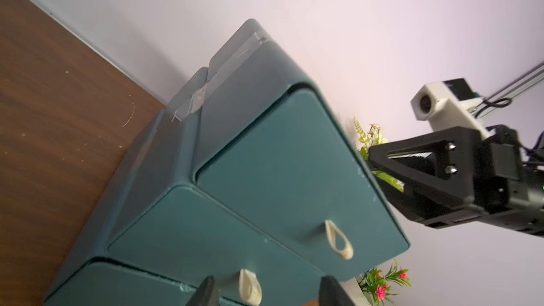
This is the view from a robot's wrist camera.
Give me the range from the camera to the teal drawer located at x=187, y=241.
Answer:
Approx. 133 mm.
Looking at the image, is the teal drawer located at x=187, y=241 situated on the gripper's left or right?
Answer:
Left.
